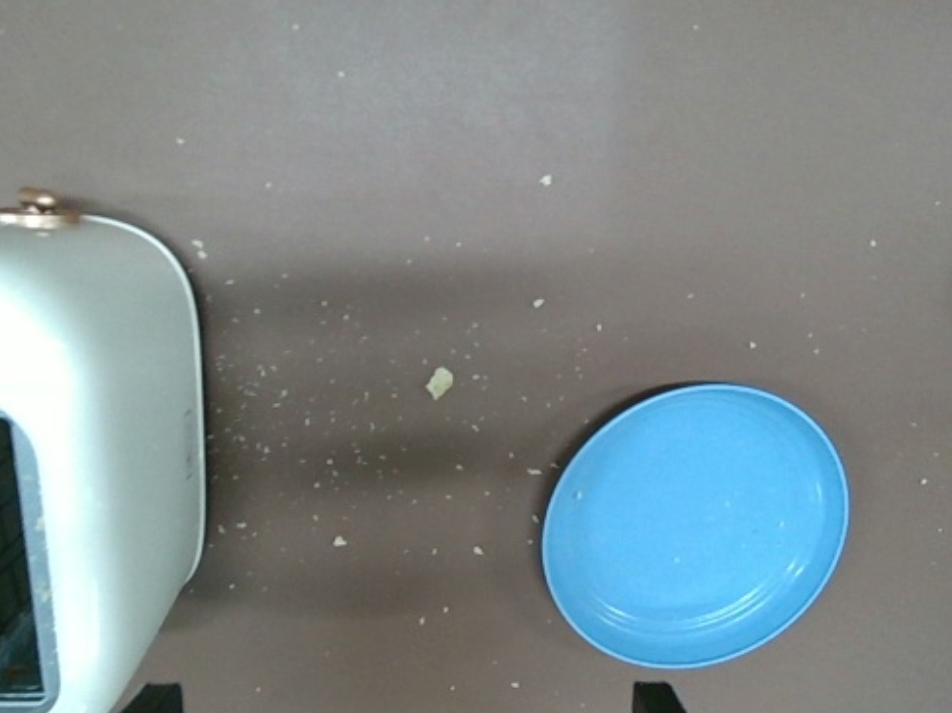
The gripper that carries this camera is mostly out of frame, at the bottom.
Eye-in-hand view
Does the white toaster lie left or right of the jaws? left
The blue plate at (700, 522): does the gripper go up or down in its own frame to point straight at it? down
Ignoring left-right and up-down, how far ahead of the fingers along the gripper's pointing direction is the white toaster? 16.3 cm
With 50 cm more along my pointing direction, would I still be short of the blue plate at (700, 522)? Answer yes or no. no
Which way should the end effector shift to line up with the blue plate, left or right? right
